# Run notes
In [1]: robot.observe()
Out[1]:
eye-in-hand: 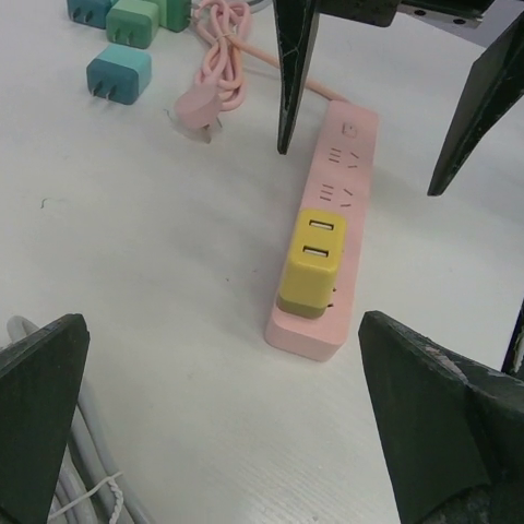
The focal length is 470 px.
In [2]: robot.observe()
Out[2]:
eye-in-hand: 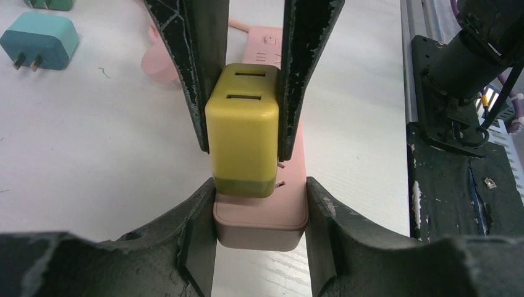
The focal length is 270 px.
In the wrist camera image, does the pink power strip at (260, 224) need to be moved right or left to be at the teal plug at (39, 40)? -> left
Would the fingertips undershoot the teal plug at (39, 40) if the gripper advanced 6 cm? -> yep
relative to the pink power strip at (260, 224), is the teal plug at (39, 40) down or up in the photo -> up
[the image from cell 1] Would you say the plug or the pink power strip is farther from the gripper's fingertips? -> the plug
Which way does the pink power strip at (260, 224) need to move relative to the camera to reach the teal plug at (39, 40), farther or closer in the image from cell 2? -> farther
